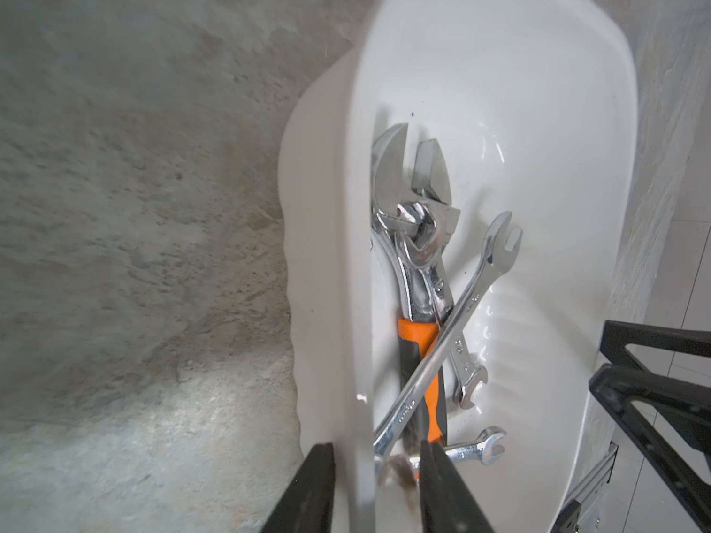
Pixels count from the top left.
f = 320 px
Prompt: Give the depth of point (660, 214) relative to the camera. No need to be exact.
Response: 43 cm

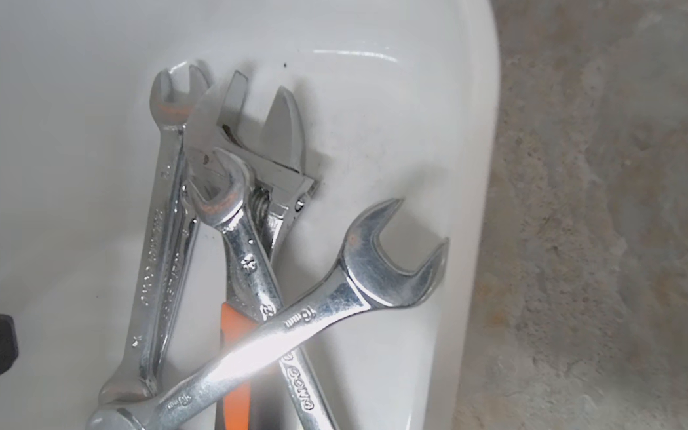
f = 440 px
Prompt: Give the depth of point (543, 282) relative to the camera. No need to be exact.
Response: 14 cm

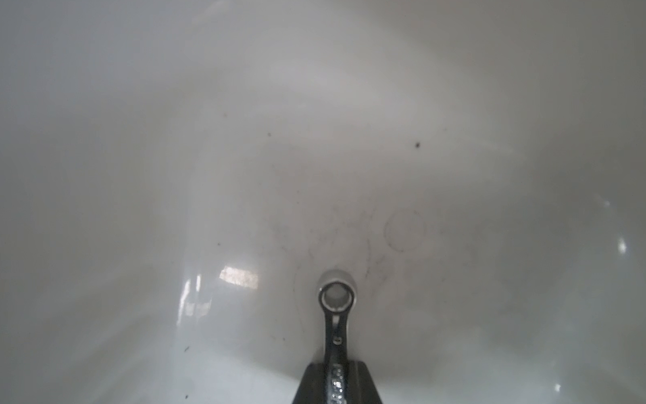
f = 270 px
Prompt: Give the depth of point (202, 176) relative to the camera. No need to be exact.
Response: 8 cm

